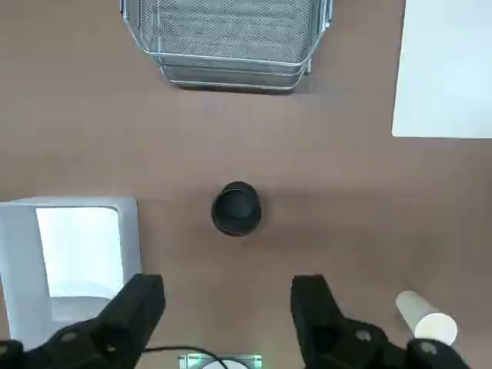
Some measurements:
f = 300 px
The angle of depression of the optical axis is 80°.
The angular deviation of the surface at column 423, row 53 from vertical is 90°.
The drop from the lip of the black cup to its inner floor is 9cm.
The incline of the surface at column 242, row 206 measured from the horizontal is 3°.
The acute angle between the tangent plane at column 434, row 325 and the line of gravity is 86°.
